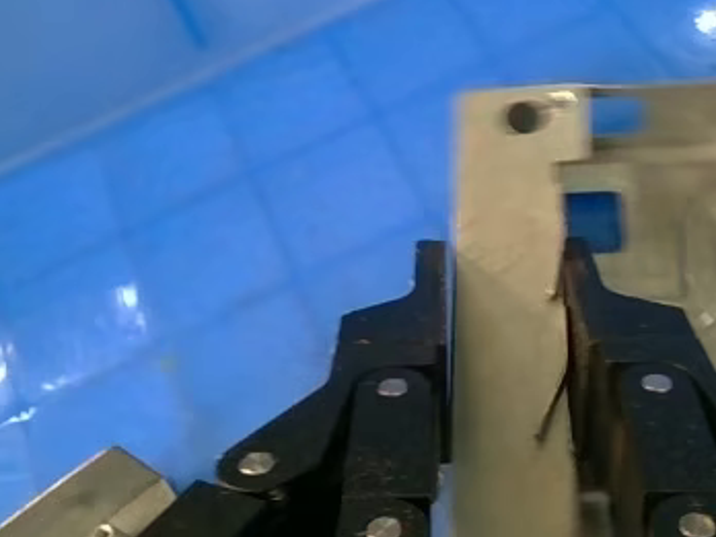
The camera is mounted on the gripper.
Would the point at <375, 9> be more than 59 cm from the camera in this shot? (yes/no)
No

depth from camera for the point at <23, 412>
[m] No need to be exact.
0.23 m

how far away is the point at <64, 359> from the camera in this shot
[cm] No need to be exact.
23 cm

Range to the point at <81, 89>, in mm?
256 mm

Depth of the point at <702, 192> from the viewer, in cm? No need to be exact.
20 cm

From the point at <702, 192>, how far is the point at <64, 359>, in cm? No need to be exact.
16 cm

